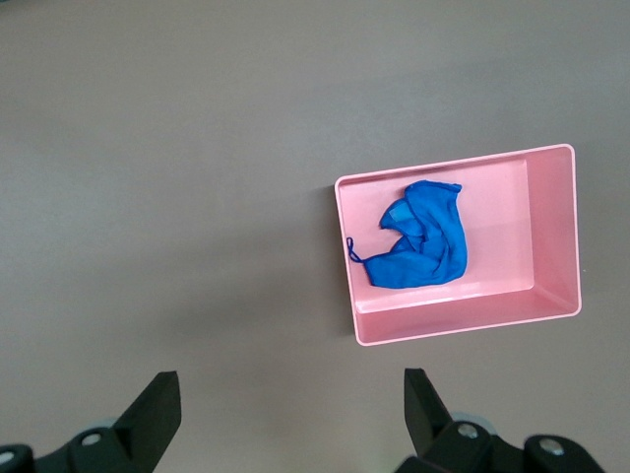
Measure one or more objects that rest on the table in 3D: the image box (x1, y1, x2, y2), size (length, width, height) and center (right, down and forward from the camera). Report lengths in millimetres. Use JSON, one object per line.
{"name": "pink plastic bin", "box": [336, 145, 581, 346], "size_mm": [332, 250, 80], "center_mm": [211, 11, 582]}

